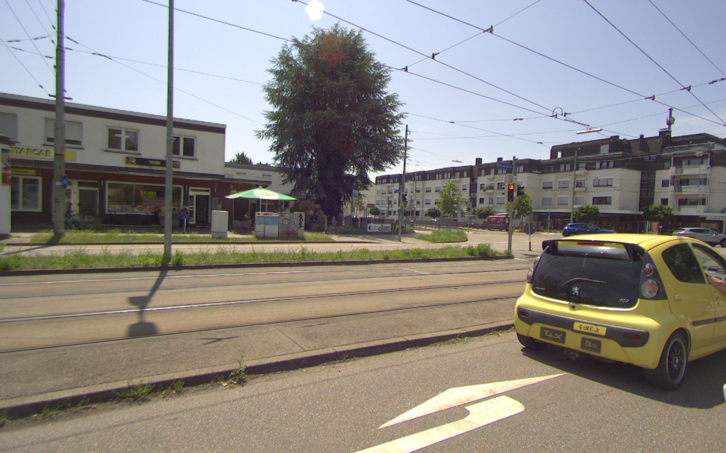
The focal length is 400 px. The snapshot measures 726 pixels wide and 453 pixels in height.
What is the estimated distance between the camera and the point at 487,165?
79973 millimetres

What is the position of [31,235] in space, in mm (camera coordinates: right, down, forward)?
(-13759, 352, 16315)

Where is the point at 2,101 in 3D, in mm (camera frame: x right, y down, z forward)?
(-19149, -6379, 20850)

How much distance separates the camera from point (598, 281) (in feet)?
13.7

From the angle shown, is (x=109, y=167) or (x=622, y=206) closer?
(x=109, y=167)

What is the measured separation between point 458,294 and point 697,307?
400 cm

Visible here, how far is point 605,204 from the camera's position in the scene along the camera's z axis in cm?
6405

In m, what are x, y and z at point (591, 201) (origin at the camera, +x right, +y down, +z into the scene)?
(37.55, -3.95, 65.87)

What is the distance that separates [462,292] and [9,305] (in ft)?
24.8

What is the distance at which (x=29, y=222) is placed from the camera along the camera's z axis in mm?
22181

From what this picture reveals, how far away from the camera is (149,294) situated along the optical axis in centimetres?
664

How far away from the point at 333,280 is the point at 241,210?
23.8 m

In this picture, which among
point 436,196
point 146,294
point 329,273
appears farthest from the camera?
point 436,196

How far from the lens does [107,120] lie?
2334cm

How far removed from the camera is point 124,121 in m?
23.7

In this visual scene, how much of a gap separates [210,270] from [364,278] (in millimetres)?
3728

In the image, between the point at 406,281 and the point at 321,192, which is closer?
the point at 406,281

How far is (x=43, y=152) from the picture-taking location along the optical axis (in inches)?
859

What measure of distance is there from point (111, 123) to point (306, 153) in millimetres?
19180

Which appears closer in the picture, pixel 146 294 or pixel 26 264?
pixel 146 294

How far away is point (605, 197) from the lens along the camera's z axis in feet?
226

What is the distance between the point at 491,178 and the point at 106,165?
226 feet

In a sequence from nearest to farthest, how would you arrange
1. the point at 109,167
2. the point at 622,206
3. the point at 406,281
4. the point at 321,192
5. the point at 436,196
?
the point at 406,281, the point at 109,167, the point at 321,192, the point at 622,206, the point at 436,196
